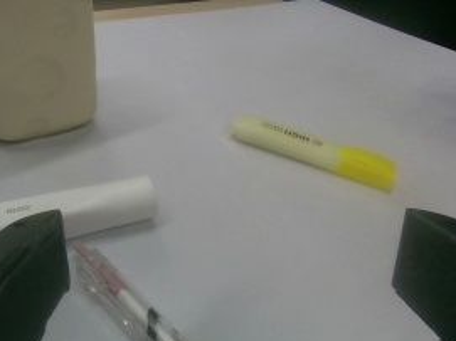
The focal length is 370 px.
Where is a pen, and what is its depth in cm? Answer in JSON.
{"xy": [138, 318], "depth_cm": 16.1}
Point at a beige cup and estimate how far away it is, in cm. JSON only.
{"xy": [17, 42], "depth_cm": 20.5}
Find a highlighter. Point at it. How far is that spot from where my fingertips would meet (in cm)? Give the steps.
Where the fingertips would meet: pixel (226, 226), depth: about 11.4 cm
Highlighter: pixel (354, 163), depth: about 25.4 cm
Forward = object depth - fingertip depth = 25.4 - 11.4 = 14.0 cm
Right of the fingertips: about 10.1 cm
Down from the fingertips: about -3.4 cm
Straight-line distance = sqrt(forward^2 + right^2 + down^2) = sqrt(14.0^2 + 10.1^2 + (-3.4)^2) = 17.6 cm
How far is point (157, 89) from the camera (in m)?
0.321
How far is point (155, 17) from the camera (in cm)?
45.9
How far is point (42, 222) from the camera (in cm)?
8.4
